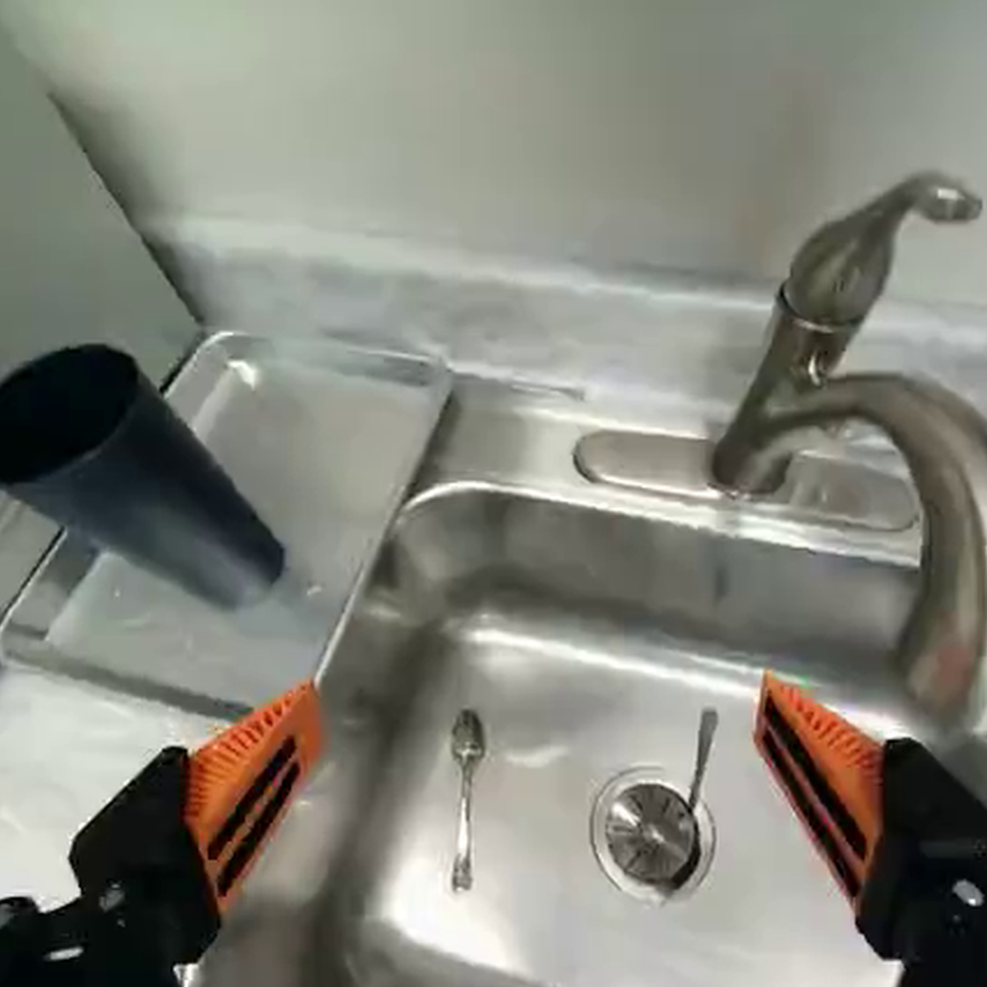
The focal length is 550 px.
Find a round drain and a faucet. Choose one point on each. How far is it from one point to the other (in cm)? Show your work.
Round drain: at (655, 844), depth ≈ 50.8 cm
Faucet: at (983, 650), depth ≈ 17.8 cm
Difference in the image plane ≈ 23.0 cm
Depth difference = 50.8 - 17.8 = 33.0 cm
Total distance = √(difference in the image plane² + depth difference²) = √(23.0² + 33.0²) = 40.2 cm
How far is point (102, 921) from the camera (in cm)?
9.9
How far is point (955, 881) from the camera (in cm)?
10.6
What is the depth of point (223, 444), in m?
0.481
